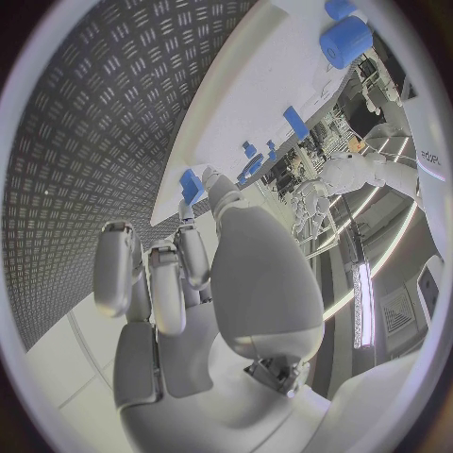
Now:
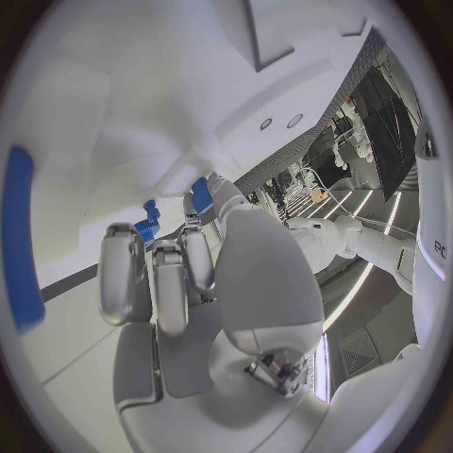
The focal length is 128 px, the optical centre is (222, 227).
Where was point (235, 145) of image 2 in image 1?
[303, 112]
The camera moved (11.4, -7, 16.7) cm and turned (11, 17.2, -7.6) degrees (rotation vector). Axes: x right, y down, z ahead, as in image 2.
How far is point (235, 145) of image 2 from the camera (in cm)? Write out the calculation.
Match in image 1: (303, 112)
Lens distortion: too large to triangulate
Depth by eye ≈ 11.5 cm
